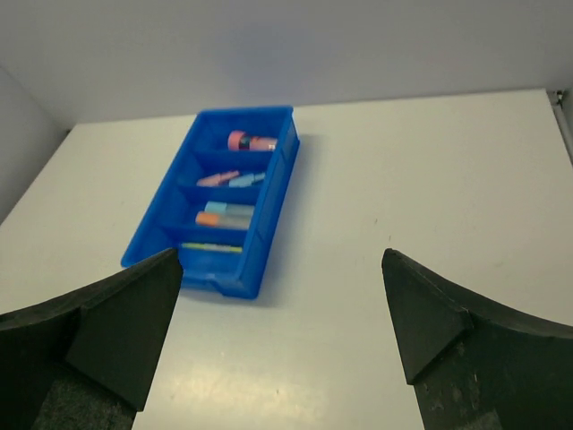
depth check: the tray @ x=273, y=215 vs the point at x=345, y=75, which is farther The point at x=345, y=75
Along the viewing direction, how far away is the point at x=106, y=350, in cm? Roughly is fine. 9 cm
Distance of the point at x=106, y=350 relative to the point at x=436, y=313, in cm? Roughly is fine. 9 cm
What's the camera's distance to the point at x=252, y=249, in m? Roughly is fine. 0.49 m
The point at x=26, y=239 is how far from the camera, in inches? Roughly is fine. 28 in
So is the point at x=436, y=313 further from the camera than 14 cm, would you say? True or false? False
